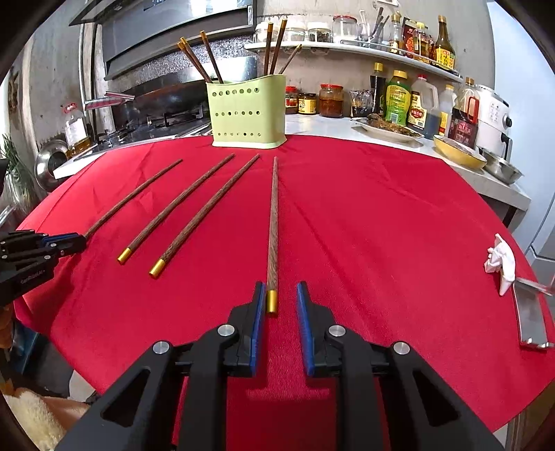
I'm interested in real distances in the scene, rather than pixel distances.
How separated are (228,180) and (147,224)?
111 mm

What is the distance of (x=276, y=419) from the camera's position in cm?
7.6

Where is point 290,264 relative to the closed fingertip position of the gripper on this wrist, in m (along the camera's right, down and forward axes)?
(0.006, -0.017, 0.024)

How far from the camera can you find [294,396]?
0.085 m

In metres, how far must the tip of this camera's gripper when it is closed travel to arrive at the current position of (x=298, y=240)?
0.057

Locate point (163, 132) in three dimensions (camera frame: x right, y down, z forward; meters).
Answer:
(-0.364, -0.328, 0.539)

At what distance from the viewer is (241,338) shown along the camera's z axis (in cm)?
7.5

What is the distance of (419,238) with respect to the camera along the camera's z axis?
17.4 centimetres

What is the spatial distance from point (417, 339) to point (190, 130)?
2.242ft

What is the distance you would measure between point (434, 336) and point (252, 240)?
0.509 feet

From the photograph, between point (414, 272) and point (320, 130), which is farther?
point (320, 130)

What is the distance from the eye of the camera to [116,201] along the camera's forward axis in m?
0.235

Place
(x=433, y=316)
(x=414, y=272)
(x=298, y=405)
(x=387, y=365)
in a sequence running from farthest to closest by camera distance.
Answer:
(x=414, y=272), (x=433, y=316), (x=298, y=405), (x=387, y=365)

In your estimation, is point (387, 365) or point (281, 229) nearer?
point (387, 365)

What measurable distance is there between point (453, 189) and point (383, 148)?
0.575 feet

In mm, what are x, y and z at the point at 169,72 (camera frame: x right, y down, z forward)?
(-518, -774, 678)

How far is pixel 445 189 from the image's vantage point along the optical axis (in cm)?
25.7

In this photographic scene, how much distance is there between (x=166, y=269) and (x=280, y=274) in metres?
0.088

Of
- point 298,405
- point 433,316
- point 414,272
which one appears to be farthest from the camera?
point 414,272

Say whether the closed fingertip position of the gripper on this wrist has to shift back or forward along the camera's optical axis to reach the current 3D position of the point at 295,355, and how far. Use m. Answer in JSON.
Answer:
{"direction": "back", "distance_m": 0.026}

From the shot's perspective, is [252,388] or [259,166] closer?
[252,388]

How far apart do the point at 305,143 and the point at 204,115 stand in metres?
0.510

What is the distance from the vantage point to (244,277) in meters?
0.144

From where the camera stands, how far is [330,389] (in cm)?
8.7

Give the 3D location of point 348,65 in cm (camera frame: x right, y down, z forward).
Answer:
(25.8, -65.4, 58.6)

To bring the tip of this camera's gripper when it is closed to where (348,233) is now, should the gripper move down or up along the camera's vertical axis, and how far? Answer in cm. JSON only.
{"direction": "up", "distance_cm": 4.0}

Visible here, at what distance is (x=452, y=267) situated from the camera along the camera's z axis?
0.143 m
